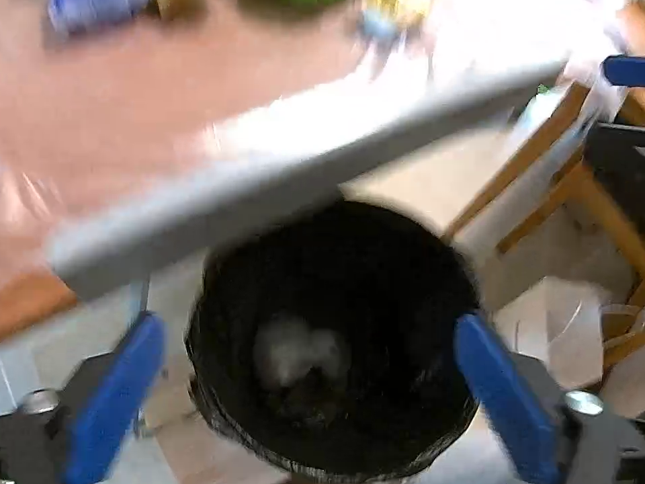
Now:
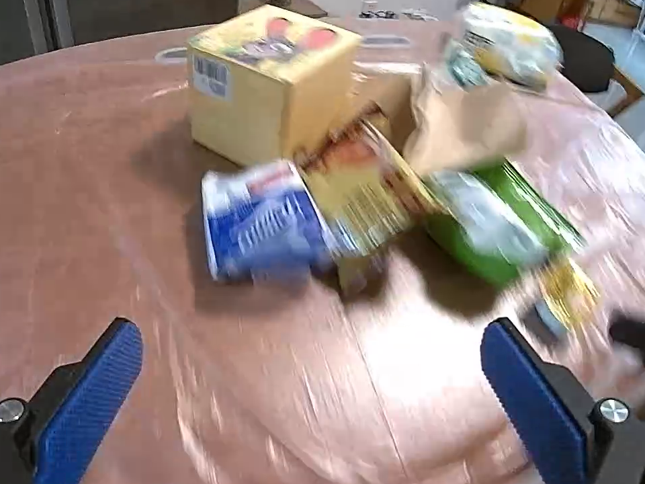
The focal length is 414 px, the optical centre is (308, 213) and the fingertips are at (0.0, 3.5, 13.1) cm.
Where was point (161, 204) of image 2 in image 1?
[25, 8]
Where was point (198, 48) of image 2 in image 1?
out of view
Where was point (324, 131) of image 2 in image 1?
out of view
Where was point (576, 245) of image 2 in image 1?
out of view
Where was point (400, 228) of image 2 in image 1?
out of view
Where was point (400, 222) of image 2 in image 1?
out of view
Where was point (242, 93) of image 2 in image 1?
out of view
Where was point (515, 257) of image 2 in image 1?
out of view
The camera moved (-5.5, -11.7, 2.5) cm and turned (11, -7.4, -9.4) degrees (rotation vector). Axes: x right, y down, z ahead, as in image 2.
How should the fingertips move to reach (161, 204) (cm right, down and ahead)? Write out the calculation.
In image 1: (25, 8)
Lens distortion: too large to triangulate
Depth: about 23.4 cm
Right of the camera: about -8.7 cm
Down from the camera: about -0.5 cm
From the fingertips = (right, down, depth) - fingertips = (-8.7, -0.5, 23.4) - (0.0, 3.5, 13.1) = (-8.7, -4.0, 10.3) cm
Between the fingers? no
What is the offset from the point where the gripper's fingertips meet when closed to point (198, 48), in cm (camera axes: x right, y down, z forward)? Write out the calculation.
In image 1: out of view, so can't triangulate
Depth: about 21.7 cm
Right of the camera: about -6.3 cm
Down from the camera: about -9.4 cm
From the fingertips = (right, down, depth) - fingertips = (-6.3, -9.4, 21.7) - (0.0, 3.5, 13.1) = (-6.3, -12.9, 8.6) cm
Between the fingers? no
